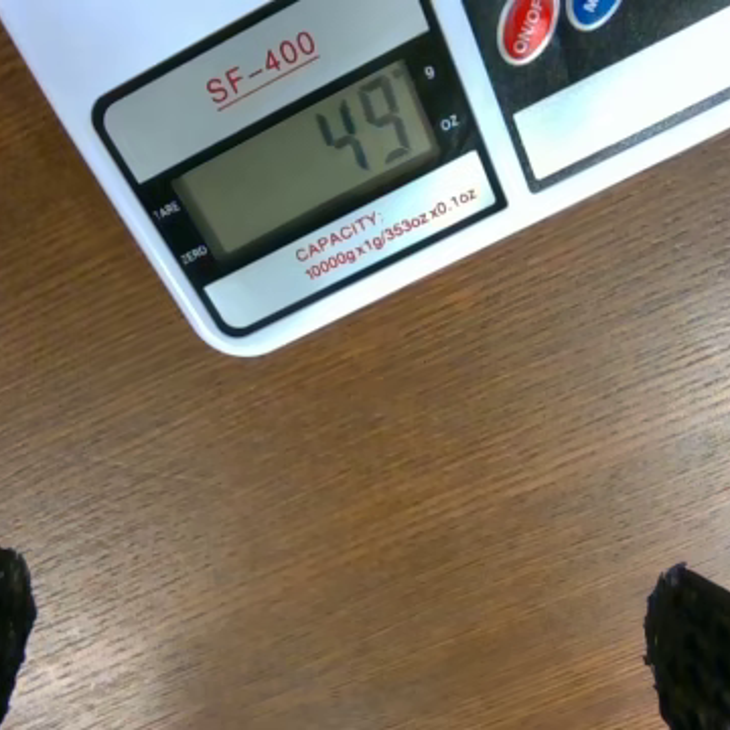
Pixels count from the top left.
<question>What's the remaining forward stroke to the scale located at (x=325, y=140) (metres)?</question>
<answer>About 0.07m</answer>
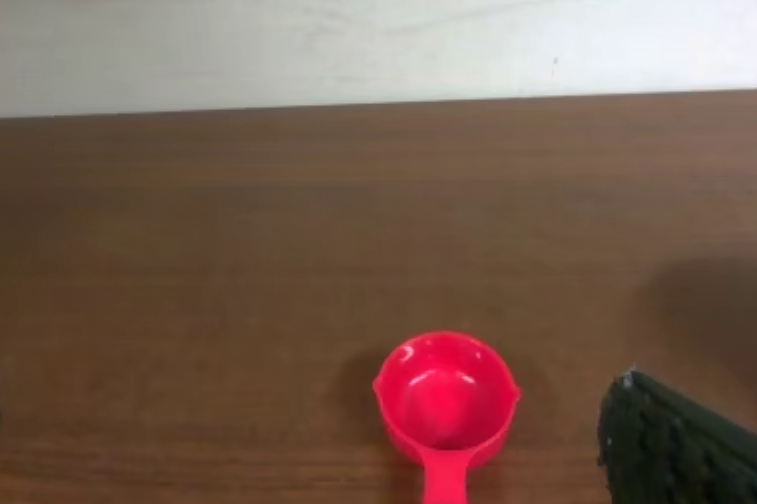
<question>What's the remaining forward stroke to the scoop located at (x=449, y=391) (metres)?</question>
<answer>About 0.15m</answer>
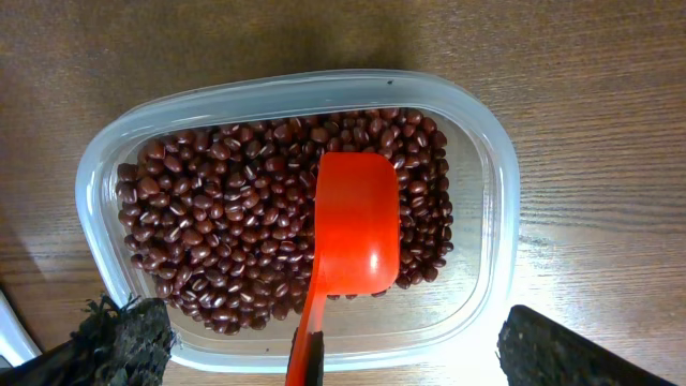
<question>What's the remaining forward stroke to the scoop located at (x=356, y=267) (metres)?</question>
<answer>About 0.03m</answer>
